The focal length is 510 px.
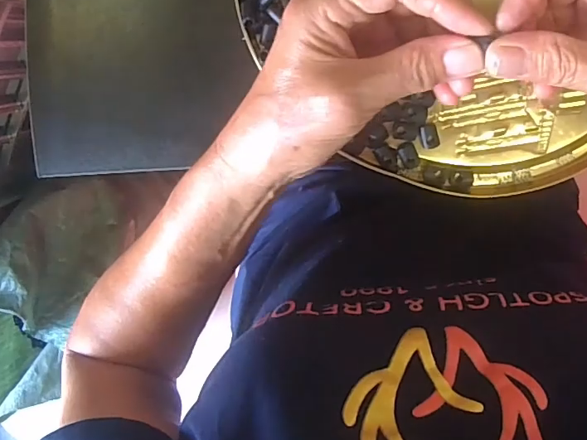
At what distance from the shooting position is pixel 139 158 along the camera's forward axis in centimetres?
33.4

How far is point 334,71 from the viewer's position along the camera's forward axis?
0.209 metres

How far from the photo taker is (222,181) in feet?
0.832

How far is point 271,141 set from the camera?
0.229 m

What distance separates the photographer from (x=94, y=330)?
312 mm

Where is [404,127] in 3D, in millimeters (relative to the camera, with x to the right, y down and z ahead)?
(67, -56, 300)

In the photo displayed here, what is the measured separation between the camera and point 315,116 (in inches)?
8.50

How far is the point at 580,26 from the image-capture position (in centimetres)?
21.0

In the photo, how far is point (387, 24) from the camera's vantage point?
22.4 cm

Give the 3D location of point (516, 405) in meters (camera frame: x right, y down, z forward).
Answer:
(0.087, 0.077, 0.182)

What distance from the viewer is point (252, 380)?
8.19 inches

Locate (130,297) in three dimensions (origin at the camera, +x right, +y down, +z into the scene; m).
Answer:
(-0.101, 0.048, 0.301)
